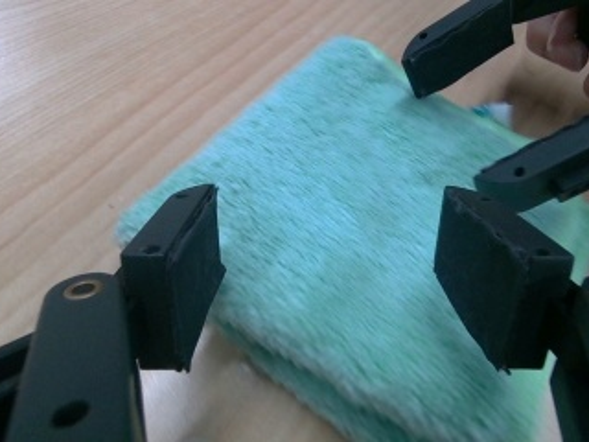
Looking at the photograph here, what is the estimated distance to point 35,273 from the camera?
126mm

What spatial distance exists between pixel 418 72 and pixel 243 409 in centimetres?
13.0

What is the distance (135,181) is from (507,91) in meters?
0.183

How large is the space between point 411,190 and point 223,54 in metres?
0.110

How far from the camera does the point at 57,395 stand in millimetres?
48

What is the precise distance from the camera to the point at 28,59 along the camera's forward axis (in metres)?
0.172

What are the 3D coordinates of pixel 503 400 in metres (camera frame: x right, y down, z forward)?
(0.058, 0.050, 0.109)

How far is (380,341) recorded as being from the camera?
0.381 ft

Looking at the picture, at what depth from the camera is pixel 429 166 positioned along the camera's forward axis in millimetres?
151

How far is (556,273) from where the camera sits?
2.63 inches

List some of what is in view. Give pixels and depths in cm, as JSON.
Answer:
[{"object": "towel", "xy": [346, 166], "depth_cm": 14.9}]

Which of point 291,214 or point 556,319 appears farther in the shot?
point 291,214

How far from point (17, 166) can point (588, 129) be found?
18.3 cm

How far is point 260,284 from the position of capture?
4.77 inches

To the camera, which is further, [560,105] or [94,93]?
[560,105]

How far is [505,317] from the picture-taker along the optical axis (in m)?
0.072

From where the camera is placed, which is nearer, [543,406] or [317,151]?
[543,406]

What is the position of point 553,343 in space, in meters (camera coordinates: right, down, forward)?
(0.045, 0.021, 0.068)
